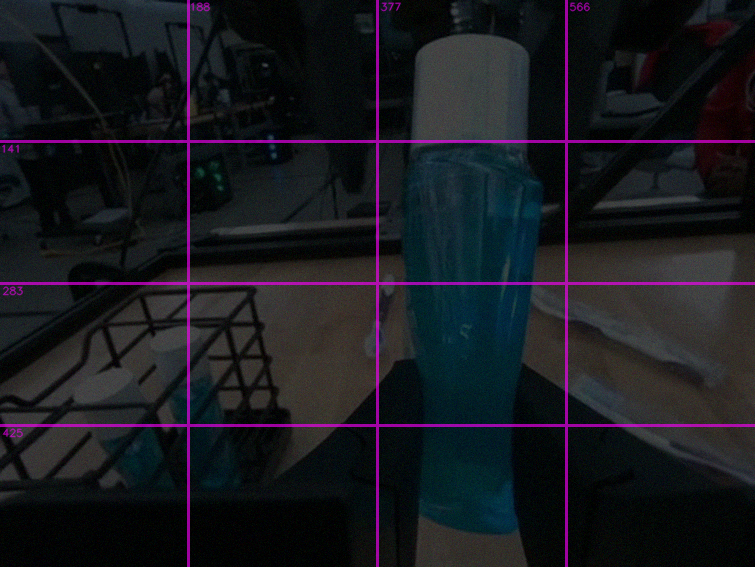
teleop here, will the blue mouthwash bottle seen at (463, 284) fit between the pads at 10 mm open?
no

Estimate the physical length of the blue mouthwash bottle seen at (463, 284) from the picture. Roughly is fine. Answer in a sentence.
It's about 90 mm long.

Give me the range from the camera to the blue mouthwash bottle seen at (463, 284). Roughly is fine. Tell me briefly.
89 mm from the camera.

